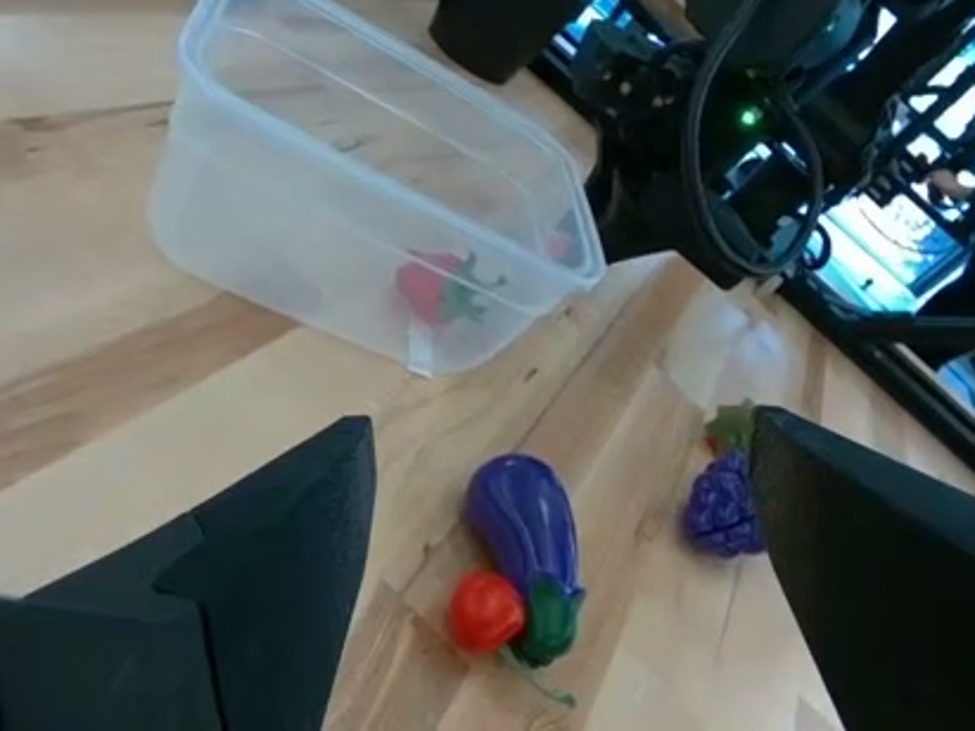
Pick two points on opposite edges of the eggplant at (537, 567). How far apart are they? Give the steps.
True size: about 7.1 cm
Edges: (498, 457), (566, 649)
Size in pixels = sqrt((566 - 498)^2 + (649 - 457)^2) = 204 px
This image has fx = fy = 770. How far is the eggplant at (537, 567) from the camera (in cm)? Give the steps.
Distance = focal length * true size / size in pixels = 770 * 7.1 / 204 = 26.8 cm
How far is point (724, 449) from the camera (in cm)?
43.9
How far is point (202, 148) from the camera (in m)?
0.247
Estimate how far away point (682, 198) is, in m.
0.379
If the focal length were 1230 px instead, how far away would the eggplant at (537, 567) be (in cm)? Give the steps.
Distance = focal length * true size / size in pixels = 1230 * 7.1 / 204 = 42.8 cm
